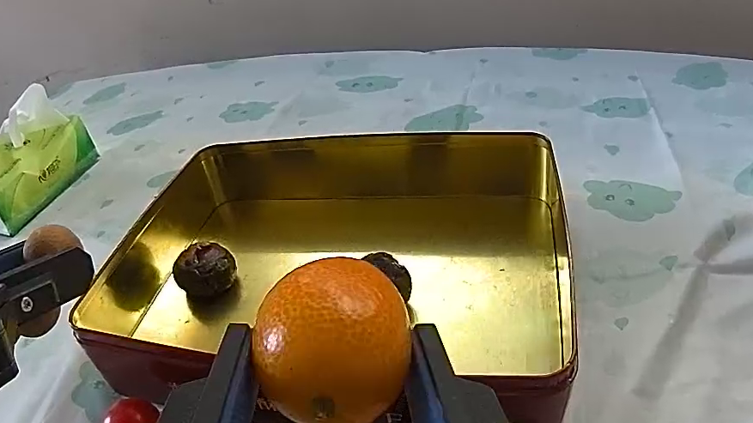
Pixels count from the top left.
If things can only be pushed rightward in the camera's view, which of the dark wrinkled fruit at pixel x=205, y=270 or the orange at pixel x=330, y=340 should be pushed to widen the gap between them?
A: the orange
B: the dark wrinkled fruit
A
To put the orange at pixel x=330, y=340 on the opposite side of the dark wrinkled fruit at pixel x=205, y=270 in the camera's view, should it be moved right or left?
A: right
B: left
B
To get the dark wrinkled fruit at pixel x=205, y=270 sharp after focusing on the orange at pixel x=330, y=340, would the focus have to move farther out?
A: yes
B: no
A
Does the orange at pixel x=330, y=340 fall short of being as close to the camera as the dark wrinkled fruit at pixel x=205, y=270?
A: yes
B: no
B
